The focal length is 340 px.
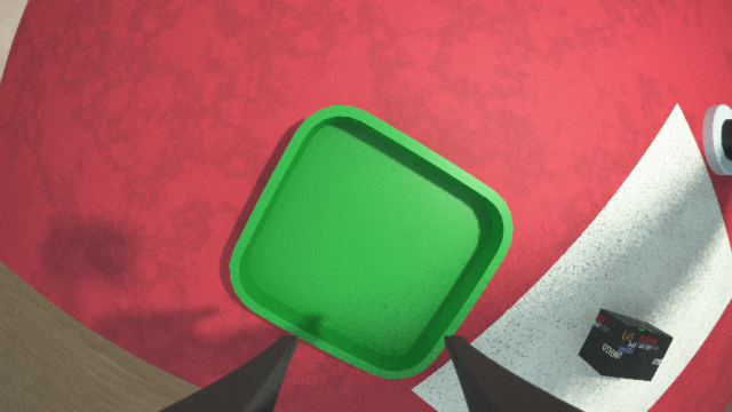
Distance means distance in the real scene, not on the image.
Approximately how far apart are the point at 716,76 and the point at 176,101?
0.641 metres

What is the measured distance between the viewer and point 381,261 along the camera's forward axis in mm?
263

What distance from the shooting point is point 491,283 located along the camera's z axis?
0.269m

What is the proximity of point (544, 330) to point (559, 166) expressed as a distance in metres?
0.154

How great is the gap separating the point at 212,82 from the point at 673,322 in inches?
22.59

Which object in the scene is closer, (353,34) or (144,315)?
(353,34)

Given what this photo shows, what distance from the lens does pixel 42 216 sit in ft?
0.855

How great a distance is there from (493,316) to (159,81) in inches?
14.42

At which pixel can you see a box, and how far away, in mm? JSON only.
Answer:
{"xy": [625, 347], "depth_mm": 228}

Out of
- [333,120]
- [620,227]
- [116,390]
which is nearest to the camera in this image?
[333,120]

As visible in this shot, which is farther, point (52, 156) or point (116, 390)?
point (116, 390)

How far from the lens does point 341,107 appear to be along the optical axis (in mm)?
226

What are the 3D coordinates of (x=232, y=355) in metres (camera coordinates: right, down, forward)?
(-0.124, 0.139, 0.275)

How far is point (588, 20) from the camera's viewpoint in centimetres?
24.4

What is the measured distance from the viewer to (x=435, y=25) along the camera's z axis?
24.7 centimetres

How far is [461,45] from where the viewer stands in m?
0.248

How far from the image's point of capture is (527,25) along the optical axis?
24.6 centimetres

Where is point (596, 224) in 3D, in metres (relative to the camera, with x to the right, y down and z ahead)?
(0.217, 0.018, 0.264)

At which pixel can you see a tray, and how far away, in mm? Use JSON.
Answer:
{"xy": [368, 244], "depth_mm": 261}
